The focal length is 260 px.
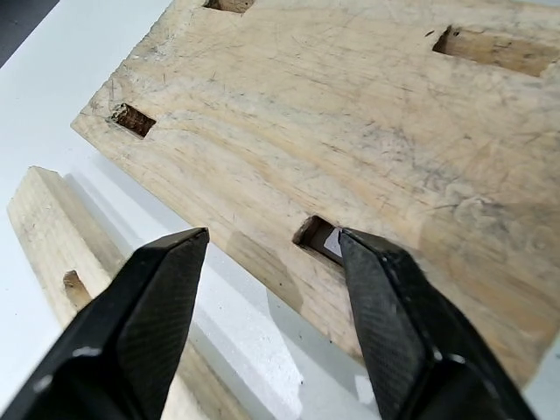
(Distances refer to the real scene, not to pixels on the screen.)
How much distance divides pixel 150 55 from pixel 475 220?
211 millimetres

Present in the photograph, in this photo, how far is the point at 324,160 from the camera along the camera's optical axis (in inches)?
4.41

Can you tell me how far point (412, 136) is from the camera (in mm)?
103

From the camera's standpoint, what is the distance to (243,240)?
114 mm

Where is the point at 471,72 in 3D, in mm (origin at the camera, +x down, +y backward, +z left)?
(-59, -102, -74)

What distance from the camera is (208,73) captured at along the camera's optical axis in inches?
6.09

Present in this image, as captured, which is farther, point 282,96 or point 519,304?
point 282,96

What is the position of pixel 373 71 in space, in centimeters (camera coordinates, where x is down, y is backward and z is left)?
(-6.7, -11.7, -4.1)

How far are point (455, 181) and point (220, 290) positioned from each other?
11.4 cm

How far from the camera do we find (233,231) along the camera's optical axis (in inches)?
4.61

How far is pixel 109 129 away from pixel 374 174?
16.7 cm

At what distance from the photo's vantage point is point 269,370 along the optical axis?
4.59 inches

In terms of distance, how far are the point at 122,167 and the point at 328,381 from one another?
0.509ft

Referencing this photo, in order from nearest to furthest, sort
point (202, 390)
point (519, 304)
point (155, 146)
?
point (519, 304) → point (202, 390) → point (155, 146)

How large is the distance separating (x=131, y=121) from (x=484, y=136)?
0.613 ft

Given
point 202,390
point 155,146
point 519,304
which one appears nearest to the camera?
point 519,304

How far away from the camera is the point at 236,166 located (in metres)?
0.127

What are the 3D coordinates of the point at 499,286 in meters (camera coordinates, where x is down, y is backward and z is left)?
(0.018, -0.077, -0.064)

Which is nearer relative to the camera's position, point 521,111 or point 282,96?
point 521,111

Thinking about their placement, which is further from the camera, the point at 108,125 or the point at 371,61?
the point at 108,125

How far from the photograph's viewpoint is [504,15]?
4.11 inches

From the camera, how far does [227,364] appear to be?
0.402 ft

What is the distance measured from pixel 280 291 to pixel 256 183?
0.163ft
